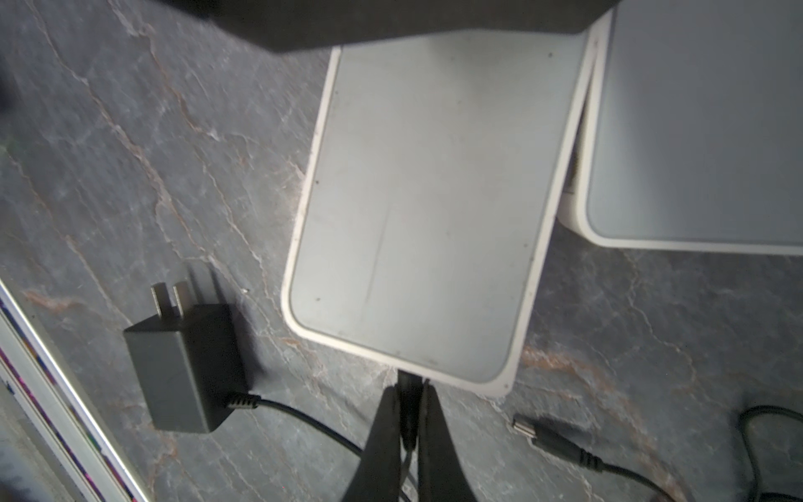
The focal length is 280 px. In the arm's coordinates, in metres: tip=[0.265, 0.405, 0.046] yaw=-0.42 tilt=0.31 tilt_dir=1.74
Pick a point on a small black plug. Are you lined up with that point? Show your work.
Small black plug: pixel (408, 381)
Spot straight below the gripper: (416, 343)
Error right in the picture ≈ 0.003 m
Error up in the picture ≈ 0.013 m (as if seen from straight overhead; perspective puts the point's pixel below the landing spot)
Picture right, in the arm's axes = (cos(yaw), sin(yaw)) = (cos(-0.42), sin(-0.42)) = (0.913, -0.408)
Picture up, in the arm's axes = (-sin(yaw), cos(yaw)) = (0.408, 0.913)
Move = error right · picture right + error up · picture up = 0.003 · (0.913, -0.408) + 0.013 · (0.408, 0.913) = (0.008, 0.011) m
Goal = tip + move = (0.265, 0.405) + (0.008, 0.011) = (0.273, 0.416) m
Length of the move = √(0.008² + 0.011²) = 0.014 m
Lined up (within 0.02 m)? 0.014 < 0.02, so yes
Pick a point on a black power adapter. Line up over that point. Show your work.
Black power adapter: pixel (182, 369)
Spot straight below the gripper: (416, 343)
Error right in the picture ≈ -0.101 m
Error up in the picture ≈ -0.008 m
Picture right, in the arm's axes = (cos(yaw), sin(yaw)) = (cos(-0.42), sin(-0.42)) = (0.913, -0.408)
Picture up, in the arm's axes = (-sin(yaw), cos(yaw)) = (0.408, 0.913)
Move = error right · picture right + error up · picture up = -0.101 · (0.913, -0.408) + (-0.008) · (0.408, 0.913) = (-0.095, 0.034) m
Goal = tip + move = (0.265, 0.405) + (-0.095, 0.034) = (0.170, 0.439) m
Length of the move = √((-0.095)² + 0.034²) = 0.101 m
Lined up to begin with (within 0.02 m)? 0.101 ≥ 0.02, so no
